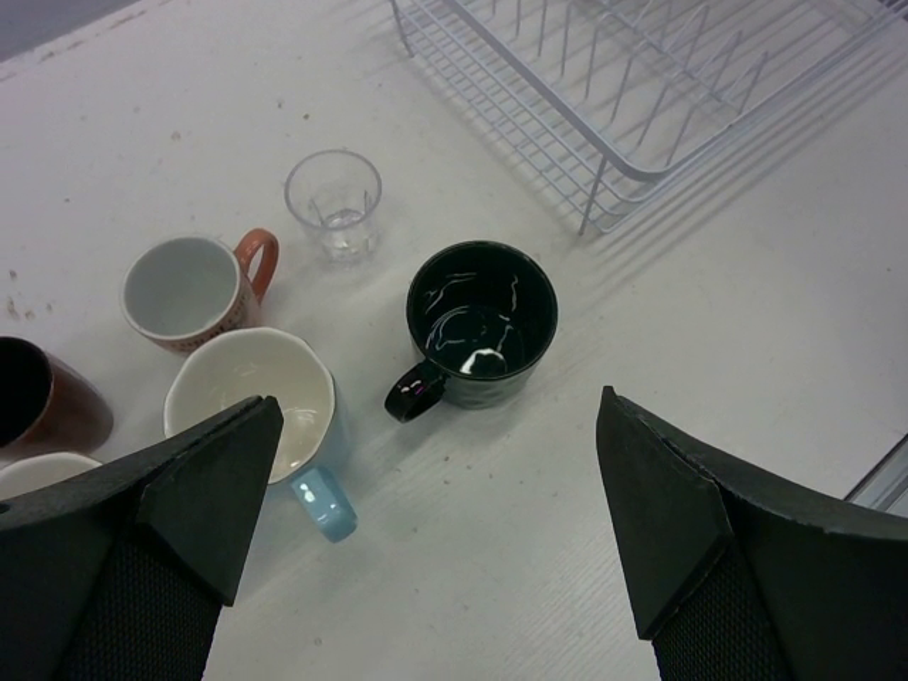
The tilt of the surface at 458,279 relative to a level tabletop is 84 degrees.
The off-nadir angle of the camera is 20 degrees.
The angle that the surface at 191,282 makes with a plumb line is 53 degrees.
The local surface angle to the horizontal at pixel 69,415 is 86 degrees.
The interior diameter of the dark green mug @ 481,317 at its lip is 0.082 m.
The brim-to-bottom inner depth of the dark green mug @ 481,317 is 0.081 m.
